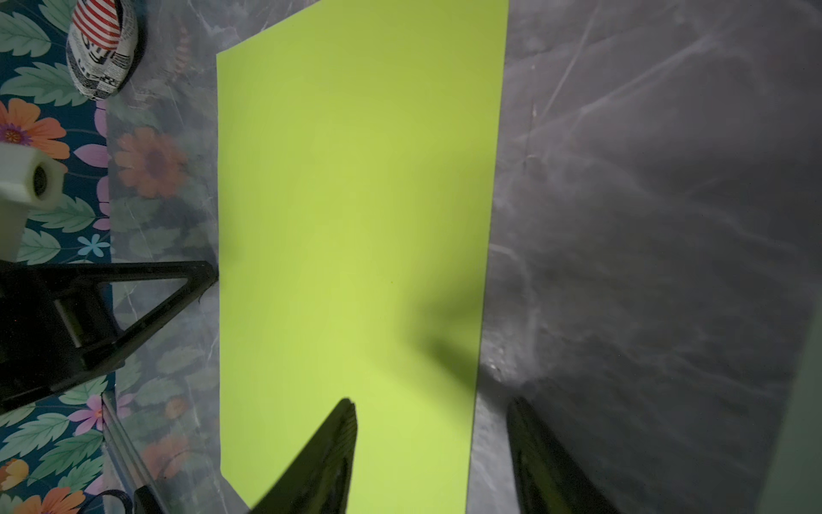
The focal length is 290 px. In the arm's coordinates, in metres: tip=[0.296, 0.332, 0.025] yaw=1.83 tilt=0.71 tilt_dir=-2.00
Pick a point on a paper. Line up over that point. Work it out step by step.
Paper: pixel (355, 200)
Going straight down, the gripper lands at: (450, 392)
Gap right in the picture: about -0.047 m
Gap up in the picture: about 0.070 m
Picture right, in the arm's axes = (cos(yaw), sin(yaw)) = (cos(1.83), sin(1.83)) = (-0.256, 0.967)
Picture up, in the arm's axes = (-sin(yaw), cos(yaw)) = (-0.967, -0.256)
Move = gap right * picture right + gap up * picture up = -0.047 * (-0.256, 0.967) + 0.070 * (-0.967, -0.256) = (-0.056, -0.063) m
Goal = tip + move = (0.296, 0.332) + (-0.056, -0.063) = (0.240, 0.269) m
Length of the move = sqrt((-0.056)^2 + (-0.063)^2) = 0.084 m
Lined up before the move (within 0.02 m)? 0.084 >= 0.02, so no
